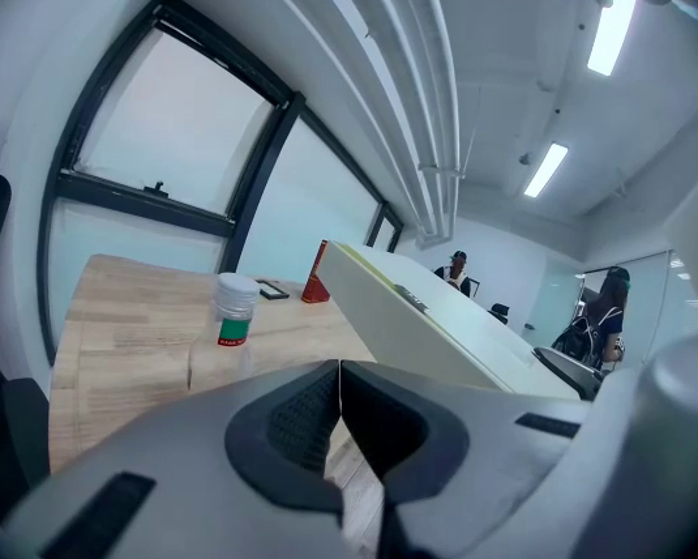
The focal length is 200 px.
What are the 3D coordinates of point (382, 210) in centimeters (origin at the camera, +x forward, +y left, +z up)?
(233.5, -42.5, 84.4)

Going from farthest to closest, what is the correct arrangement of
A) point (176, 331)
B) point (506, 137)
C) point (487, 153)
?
point (487, 153) > point (506, 137) > point (176, 331)

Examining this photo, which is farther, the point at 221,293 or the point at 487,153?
the point at 487,153

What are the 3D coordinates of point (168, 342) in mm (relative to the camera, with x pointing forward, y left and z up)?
(268, 316, -119)

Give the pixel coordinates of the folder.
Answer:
(446, 321)

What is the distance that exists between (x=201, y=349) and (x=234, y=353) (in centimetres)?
2.9

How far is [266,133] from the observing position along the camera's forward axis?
862 mm

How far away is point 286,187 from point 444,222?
2621 mm

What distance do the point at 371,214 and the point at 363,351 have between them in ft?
6.463

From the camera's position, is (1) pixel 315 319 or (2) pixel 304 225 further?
(2) pixel 304 225

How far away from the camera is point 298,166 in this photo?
1173mm

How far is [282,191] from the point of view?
3.786 ft

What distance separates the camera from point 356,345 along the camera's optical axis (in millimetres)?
606

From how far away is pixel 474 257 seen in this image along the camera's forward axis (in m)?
3.358

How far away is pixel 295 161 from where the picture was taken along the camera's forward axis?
1.136m

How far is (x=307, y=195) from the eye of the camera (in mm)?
1344

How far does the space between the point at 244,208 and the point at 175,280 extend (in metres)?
0.580

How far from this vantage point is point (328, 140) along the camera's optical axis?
1235 millimetres
